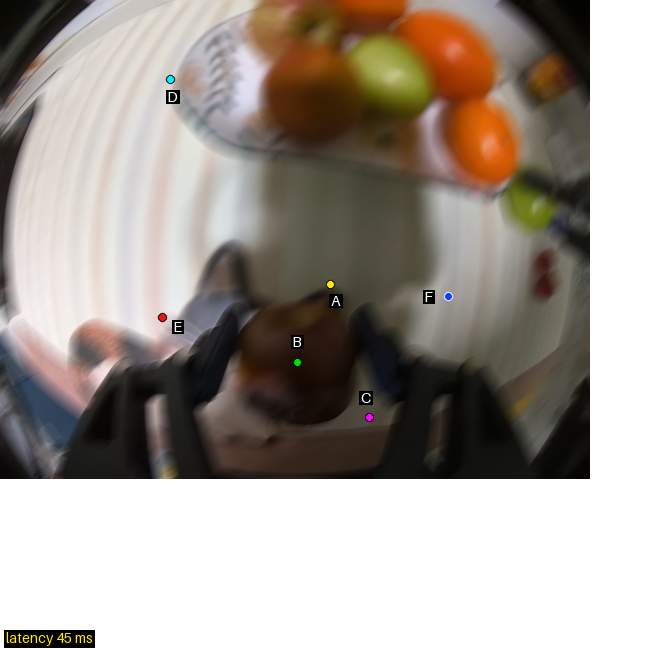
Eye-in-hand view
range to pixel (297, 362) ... 2.9 inches
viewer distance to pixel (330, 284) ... 5.2 inches
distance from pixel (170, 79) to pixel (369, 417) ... 12.6 inches
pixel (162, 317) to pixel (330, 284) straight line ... 4.5 inches
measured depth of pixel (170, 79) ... 4.9 inches
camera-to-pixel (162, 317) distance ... 5.1 inches
